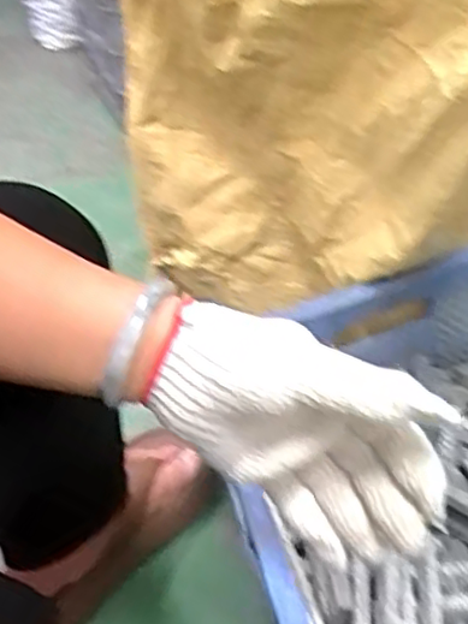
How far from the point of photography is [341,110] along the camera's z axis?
56.5 cm

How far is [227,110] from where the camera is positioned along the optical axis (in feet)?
2.17

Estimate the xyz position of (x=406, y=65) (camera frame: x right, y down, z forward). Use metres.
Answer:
(0.114, -0.164, 0.477)

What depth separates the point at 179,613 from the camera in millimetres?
741

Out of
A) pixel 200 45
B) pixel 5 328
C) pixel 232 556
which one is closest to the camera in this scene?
pixel 5 328

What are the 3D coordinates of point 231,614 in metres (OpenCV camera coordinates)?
(-0.001, 0.288, 0.720)

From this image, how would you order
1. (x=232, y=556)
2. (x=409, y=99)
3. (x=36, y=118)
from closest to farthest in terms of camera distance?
1. (x=409, y=99)
2. (x=232, y=556)
3. (x=36, y=118)

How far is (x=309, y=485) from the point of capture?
0.39m

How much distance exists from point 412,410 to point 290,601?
0.19m

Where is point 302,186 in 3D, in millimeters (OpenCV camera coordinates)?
(62, -113, 662)

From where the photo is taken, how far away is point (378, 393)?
0.33m

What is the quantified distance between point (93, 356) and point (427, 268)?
364 millimetres

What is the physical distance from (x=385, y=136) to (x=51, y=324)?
293 millimetres

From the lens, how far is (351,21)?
1.589 feet

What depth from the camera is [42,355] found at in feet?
1.17

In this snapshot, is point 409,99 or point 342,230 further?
point 342,230

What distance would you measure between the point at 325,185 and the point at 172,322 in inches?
12.55

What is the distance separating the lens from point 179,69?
65.5cm

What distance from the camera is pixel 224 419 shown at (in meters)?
0.35

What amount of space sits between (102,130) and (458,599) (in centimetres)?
114.5

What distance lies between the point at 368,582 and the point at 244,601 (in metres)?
0.24

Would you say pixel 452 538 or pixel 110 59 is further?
pixel 110 59

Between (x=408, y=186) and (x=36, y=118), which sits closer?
(x=408, y=186)
